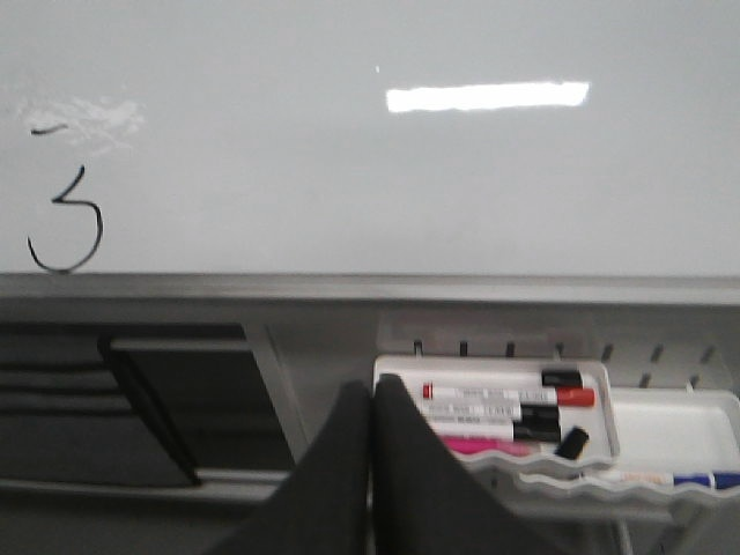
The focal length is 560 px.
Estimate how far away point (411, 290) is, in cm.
38.7
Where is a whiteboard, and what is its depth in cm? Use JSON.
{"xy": [237, 139], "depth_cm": 37.7}
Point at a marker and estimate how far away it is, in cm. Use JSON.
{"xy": [548, 396], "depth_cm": 48.2}
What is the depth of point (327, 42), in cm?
35.5
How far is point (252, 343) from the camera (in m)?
0.498
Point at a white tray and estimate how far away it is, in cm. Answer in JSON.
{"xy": [481, 372], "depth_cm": 50.1}
